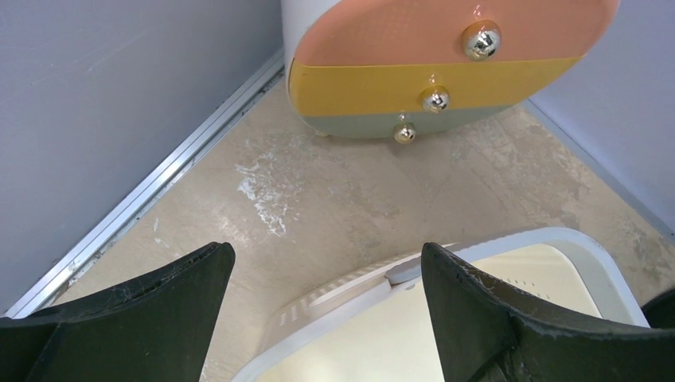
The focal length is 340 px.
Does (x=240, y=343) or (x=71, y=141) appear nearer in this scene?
(x=71, y=141)

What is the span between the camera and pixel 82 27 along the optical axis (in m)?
0.223

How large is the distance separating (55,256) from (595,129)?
0.659 meters

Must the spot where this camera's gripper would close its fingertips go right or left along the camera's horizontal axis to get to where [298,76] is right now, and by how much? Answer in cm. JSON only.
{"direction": "left", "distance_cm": 2.3}

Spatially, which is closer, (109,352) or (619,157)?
(109,352)

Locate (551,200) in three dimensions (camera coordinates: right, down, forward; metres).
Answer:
(0.269, 0.007, 0.438)

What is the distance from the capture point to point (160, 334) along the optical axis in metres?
0.090

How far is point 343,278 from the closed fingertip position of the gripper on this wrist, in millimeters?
239

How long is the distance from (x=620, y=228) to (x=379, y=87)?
41.1 centimetres

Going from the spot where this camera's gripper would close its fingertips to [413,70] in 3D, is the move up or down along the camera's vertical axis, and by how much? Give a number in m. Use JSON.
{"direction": "up", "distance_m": 0.111}

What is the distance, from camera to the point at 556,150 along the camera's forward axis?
450 mm

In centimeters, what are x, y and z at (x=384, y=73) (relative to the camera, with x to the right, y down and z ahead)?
(2.9, -8.5, 24.0)

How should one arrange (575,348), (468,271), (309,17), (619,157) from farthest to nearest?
(619,157) → (309,17) → (468,271) → (575,348)

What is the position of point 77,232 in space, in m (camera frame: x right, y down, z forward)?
(-0.286, 0.041, 0.366)

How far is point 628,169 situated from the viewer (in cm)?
45.2

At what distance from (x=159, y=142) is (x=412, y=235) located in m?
0.306

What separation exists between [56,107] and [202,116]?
0.167 m

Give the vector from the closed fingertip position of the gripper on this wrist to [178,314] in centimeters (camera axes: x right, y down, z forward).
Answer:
(-4.1, 1.2, -4.8)

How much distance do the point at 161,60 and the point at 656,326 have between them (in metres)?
0.644

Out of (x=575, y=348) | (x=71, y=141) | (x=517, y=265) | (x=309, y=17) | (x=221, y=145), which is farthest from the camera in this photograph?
(x=221, y=145)

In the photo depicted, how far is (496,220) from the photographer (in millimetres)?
421

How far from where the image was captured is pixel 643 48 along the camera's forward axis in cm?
33.6

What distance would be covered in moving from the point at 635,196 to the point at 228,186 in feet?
1.749

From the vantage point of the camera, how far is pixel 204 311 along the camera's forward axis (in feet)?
0.391

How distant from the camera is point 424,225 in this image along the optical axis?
405mm

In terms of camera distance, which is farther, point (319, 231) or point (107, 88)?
point (319, 231)

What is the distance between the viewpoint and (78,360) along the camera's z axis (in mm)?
62
